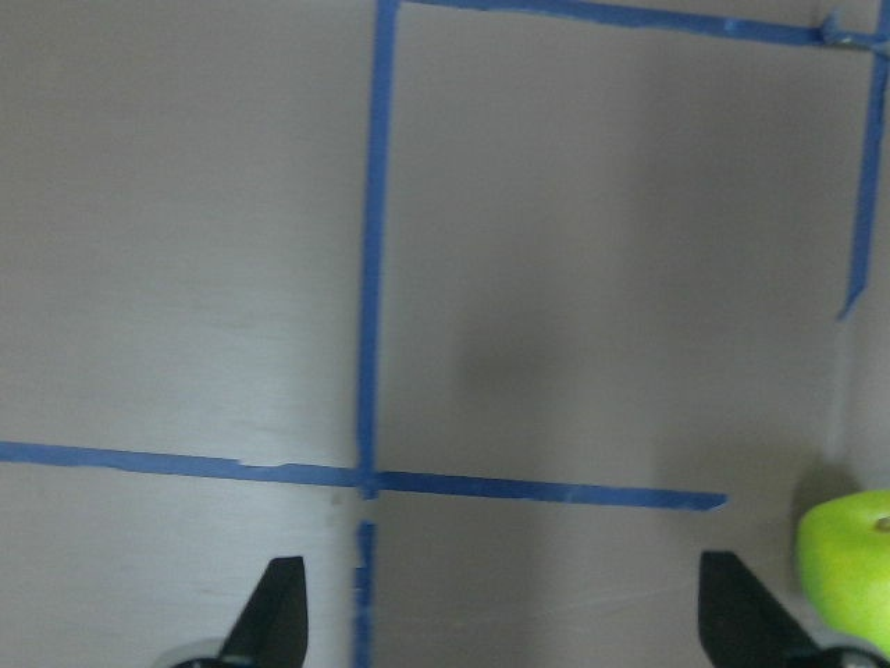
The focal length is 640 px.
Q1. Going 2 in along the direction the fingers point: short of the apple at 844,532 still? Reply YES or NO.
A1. YES

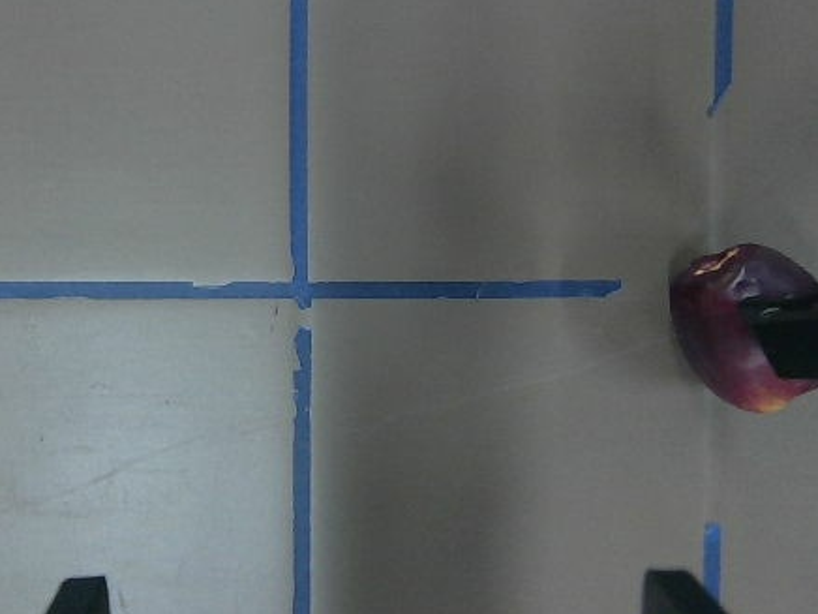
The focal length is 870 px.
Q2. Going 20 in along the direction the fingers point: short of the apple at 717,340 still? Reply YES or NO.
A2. NO

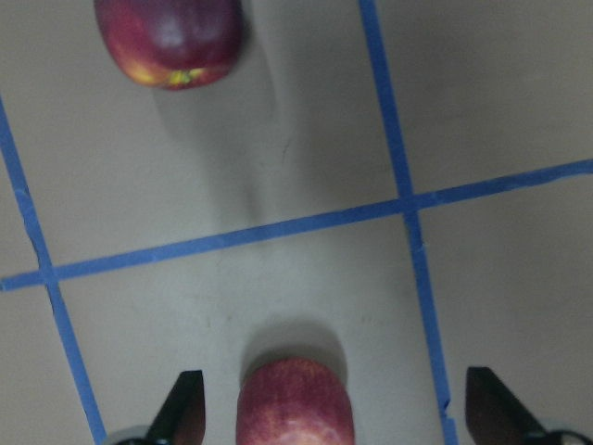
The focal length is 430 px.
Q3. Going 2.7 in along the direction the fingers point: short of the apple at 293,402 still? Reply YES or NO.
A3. YES

